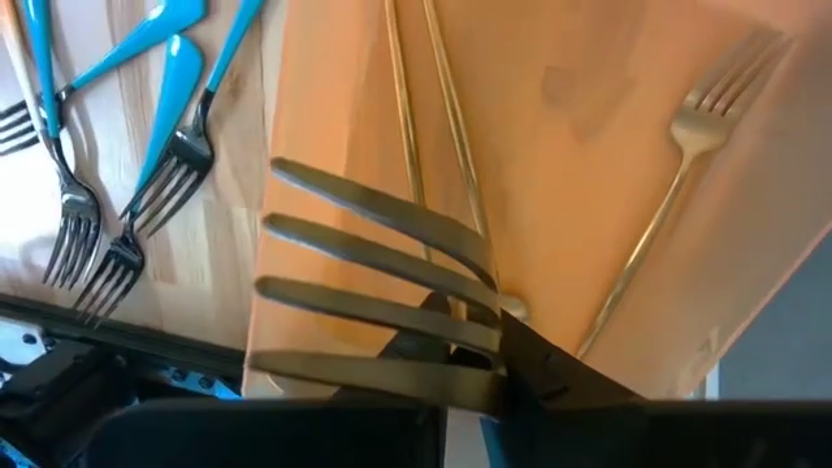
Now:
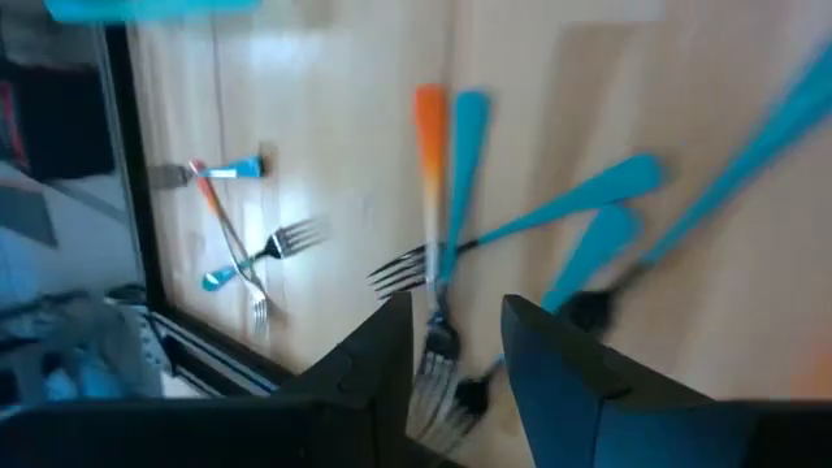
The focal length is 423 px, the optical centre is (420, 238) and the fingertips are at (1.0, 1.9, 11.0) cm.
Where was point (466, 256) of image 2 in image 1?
[72, 102]
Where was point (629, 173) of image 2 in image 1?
[184, 2]
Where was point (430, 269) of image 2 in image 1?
[38, 125]
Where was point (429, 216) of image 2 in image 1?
[18, 65]
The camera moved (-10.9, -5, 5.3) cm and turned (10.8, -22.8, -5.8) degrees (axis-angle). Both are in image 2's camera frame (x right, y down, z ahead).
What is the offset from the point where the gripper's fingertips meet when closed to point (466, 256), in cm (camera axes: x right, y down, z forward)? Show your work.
In image 1: (72, 102)
Lens distortion: small
Corrected for the turn = (72, 102) rotated by (-10.8, 22.8, 5.8) degrees = (309, 184)
Shift in x = 309 − 466 = -157 px
Pixels from centre = 309 − 420 = -111 px
Depth = (focal length × move right − pixels from centre × move ahead) ÷ shift = (423 × (-10.9) − (-111) × 5.3) ÷ (-157) = (-4610.7 − (-588.3)) ÷ (-157) = -4022.4 ÷ (-157) = 25.6 cm
Right of the camera = (x − centre x) × depth ÷ focal length = (466 − 420) × 25.6 ÷ 423 = 2.8 cm
Down from the camera = (y − centre y) × depth ÷ focal length = (256 − 238) × 25.6 ÷ 423 = 1.1 cm
Offset = (right, down, depth) − fingertips = (2.8, 1.1, 25.6) − (1.0, 1.9, 11.0) = (1.8, -0.8, 14.6) cm
Between the fingers? no
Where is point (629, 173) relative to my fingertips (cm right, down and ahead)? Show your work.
In image 1: (184, 2)
Lens distortion: small
Corrected for the turn = (184, 2) rotated by (-10.8, 22.8, 5.8) degrees = (399, 107)
Shift in x = 399 − 629 = -230 px
Pixels from centre = 399 − 420 = -21 px
Depth = (focal length × move right − pixels from centre × move ahead) ÷ shift = (423 × (-10.9) − (-21) × 5.3) ÷ (-230) = (-4610.7 − (-111.3)) ÷ (-230) = -4499.4 ÷ (-230) = 19.6 cm
Right of the camera = (x − centre x) × depth ÷ focal length = (629 − 420) × 19.6 ÷ 423 = 9.7 cm
Down from the camera = (y − centre y) × depth ÷ focal length = (173 − 238) × 19.6 ÷ 423 = -3.0 cm
Offset = (right, down, depth) − fingertips = (9.7, -3.0, 19.6) − (1.0, 1.9, 11.0) = (8.7, -4.9, 8.6) cm
Between the fingers? no
